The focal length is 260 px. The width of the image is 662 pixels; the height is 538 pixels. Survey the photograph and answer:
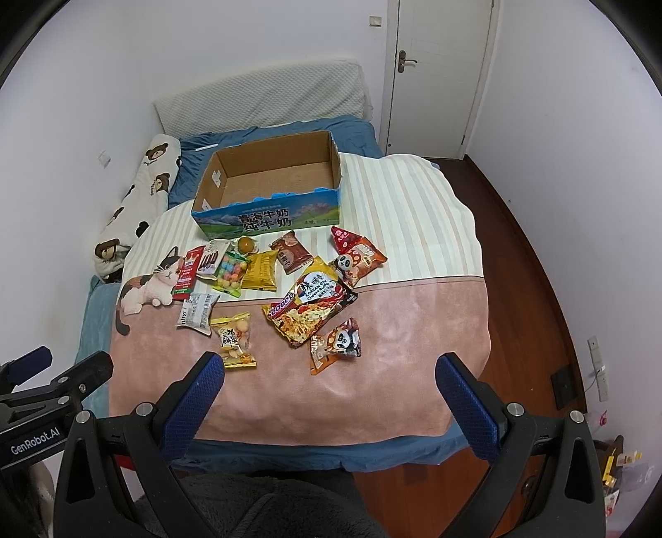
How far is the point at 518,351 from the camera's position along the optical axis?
3.225 ft

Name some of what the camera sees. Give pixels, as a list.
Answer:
- large orange noodle bag (310, 306)

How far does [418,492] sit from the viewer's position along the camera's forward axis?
2.366 ft

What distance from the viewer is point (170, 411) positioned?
2.37 inches

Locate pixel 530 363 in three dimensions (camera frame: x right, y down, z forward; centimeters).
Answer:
(97.4, 40.8, 94.7)

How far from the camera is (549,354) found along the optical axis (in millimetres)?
960

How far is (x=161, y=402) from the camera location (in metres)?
0.062

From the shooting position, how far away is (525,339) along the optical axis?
1.012 meters

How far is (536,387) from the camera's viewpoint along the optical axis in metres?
0.886

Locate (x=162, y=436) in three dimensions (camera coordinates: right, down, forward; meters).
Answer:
(-0.051, 0.046, 0.052)

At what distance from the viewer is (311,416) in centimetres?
30.7
